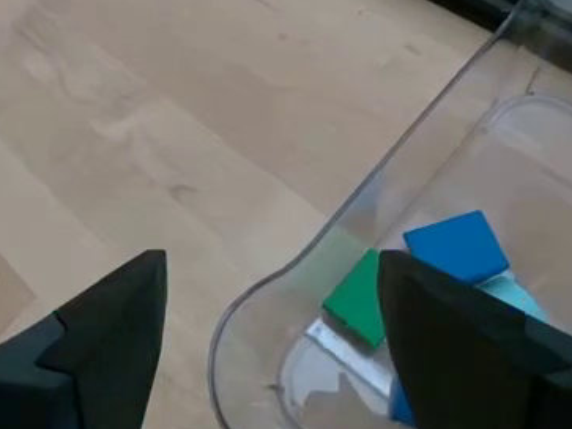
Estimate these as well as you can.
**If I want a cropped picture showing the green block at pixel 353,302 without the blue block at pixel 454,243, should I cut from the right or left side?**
Right

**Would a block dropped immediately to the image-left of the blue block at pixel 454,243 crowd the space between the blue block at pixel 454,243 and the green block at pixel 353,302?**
Yes

